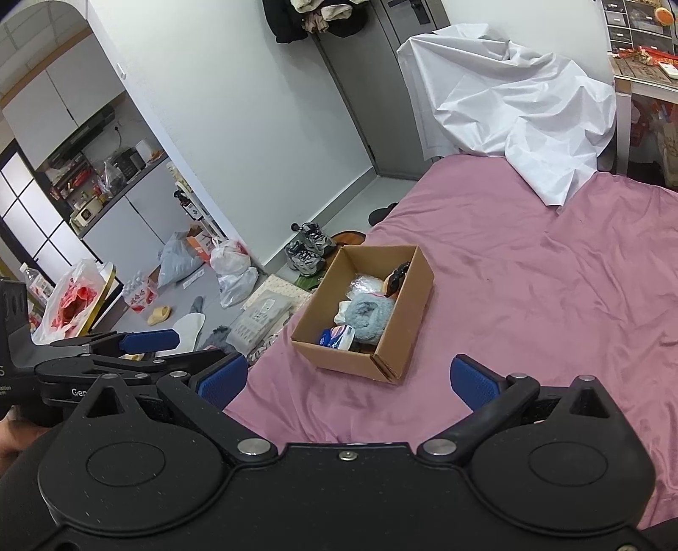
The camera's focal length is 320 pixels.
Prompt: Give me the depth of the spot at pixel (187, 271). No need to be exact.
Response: About 204 cm.

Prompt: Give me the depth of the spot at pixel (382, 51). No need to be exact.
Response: About 119 cm.

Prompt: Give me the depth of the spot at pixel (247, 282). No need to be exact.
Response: About 156 cm.

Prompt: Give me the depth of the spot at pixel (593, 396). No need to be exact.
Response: About 7 cm.

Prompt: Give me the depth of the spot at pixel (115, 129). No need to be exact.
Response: About 204 cm.

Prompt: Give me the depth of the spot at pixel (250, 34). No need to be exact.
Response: About 113 cm.

